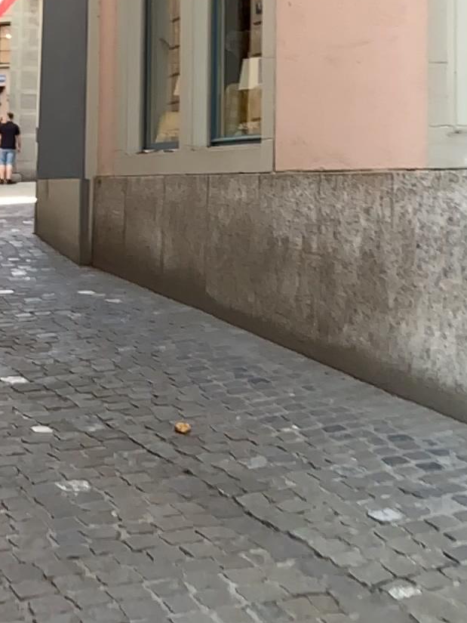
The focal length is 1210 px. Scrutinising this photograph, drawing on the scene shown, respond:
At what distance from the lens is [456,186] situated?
15.3 ft

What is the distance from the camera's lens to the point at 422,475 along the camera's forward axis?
4.13 m

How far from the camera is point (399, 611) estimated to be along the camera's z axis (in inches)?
123

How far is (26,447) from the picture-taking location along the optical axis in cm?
428

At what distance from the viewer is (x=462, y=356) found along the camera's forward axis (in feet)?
15.5

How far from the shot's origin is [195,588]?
10.5 feet
